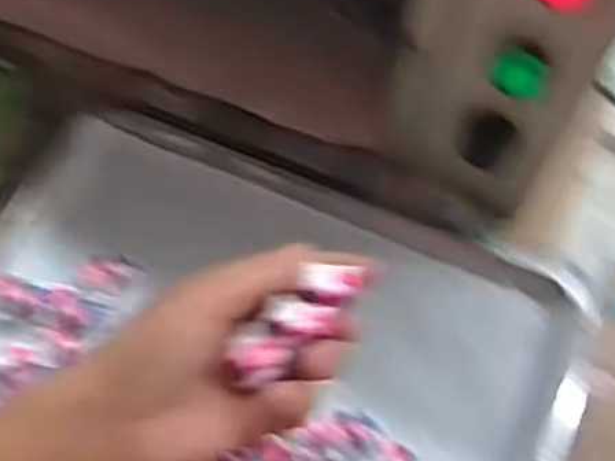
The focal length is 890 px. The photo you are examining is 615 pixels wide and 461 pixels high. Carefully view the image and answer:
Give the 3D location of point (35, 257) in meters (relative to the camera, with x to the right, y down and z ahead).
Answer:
(-0.160, 0.017, 0.529)

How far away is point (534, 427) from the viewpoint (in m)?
0.495

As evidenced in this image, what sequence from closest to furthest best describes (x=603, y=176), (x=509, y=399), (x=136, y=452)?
(x=136, y=452), (x=509, y=399), (x=603, y=176)

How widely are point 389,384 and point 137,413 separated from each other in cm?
20.3

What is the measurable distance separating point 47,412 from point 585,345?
0.318 metres

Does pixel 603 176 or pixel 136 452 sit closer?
pixel 136 452

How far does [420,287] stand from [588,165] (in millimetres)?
151

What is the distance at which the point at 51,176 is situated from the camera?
0.543 m

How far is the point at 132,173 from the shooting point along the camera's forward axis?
55.8 cm

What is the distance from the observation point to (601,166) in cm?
59.3

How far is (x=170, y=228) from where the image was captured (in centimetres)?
55.7

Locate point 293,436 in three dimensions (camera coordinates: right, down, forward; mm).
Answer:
(-7, 111, 473)

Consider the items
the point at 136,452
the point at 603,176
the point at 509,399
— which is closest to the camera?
the point at 136,452

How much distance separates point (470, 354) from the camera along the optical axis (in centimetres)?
52.1

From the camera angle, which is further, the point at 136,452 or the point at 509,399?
the point at 509,399

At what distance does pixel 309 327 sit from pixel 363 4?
30.8 centimetres

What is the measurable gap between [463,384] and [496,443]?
39 mm

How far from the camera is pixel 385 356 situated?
0.526m

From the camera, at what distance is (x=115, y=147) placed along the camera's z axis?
0.559 m

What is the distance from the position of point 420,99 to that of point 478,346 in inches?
5.81

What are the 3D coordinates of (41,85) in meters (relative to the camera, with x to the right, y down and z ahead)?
(-0.165, -0.089, 0.564)

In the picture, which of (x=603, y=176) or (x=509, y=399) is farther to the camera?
(x=603, y=176)

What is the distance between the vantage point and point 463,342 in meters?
0.524
